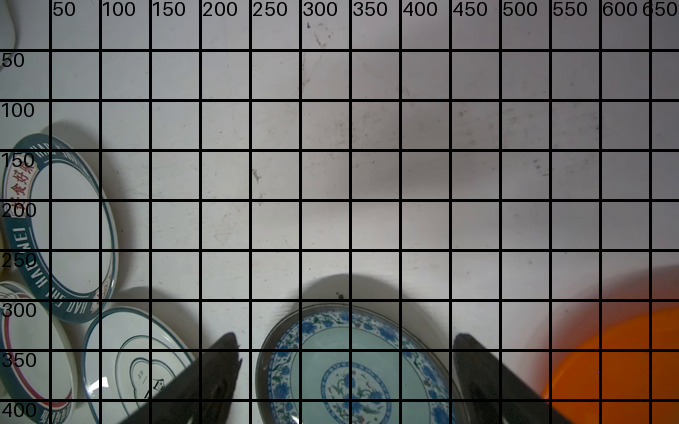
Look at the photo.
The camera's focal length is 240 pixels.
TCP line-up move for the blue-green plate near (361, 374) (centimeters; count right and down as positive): [1.4, 9.1]
